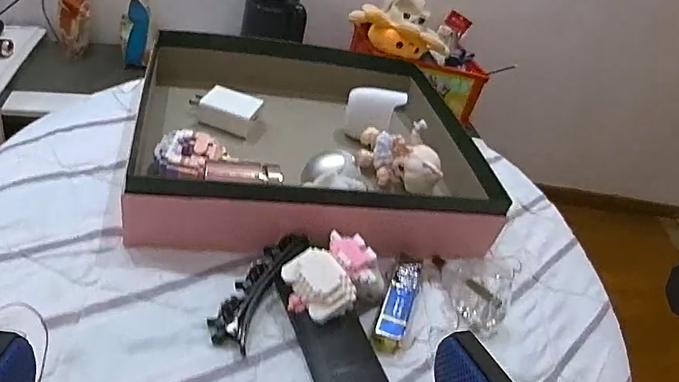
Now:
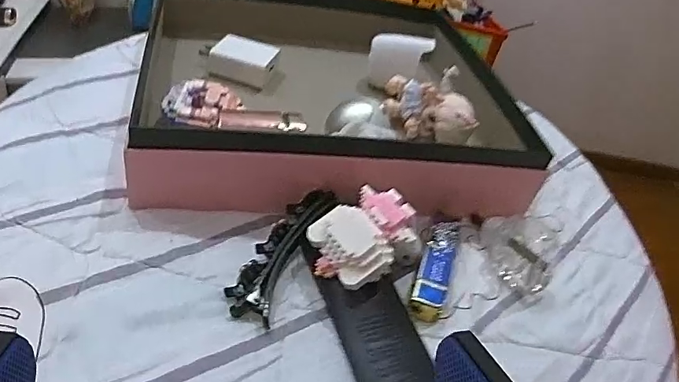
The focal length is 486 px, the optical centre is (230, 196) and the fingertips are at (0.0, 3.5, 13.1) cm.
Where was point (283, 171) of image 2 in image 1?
[262, 217]
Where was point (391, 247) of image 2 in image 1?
[354, 286]
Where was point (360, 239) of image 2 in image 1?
[327, 279]
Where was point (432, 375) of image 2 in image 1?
out of view
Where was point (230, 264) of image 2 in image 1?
[213, 298]
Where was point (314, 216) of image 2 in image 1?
[287, 257]
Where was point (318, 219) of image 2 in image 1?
[291, 260]
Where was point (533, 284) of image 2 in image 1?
[488, 320]
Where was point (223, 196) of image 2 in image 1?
[208, 237]
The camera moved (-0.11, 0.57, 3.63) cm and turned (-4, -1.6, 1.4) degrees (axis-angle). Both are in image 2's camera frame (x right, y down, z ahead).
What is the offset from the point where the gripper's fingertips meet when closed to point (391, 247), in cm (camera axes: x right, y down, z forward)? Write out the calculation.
In image 1: (354, 286)
Lens distortion: too large to triangulate
Depth: about 24.6 cm
Right of the camera: about 8.5 cm
Down from the camera: about 2.7 cm
From the fingertips = (right, down, depth) - fingertips = (8.5, 2.7, 24.6) - (0.0, 3.5, 13.1) = (8.5, -0.8, 11.5) cm
Would the fingertips close on that exact spot? no
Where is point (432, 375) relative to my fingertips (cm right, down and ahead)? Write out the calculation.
In image 1: out of view, so can't triangulate
Depth: about 22.0 cm
Right of the camera: about 10.3 cm
Down from the camera: about 9.1 cm
From the fingertips = (right, down, depth) - fingertips = (10.3, 9.1, 22.0) - (0.0, 3.5, 13.1) = (10.3, 5.6, 8.9) cm
Would the fingertips close on that exact spot? no
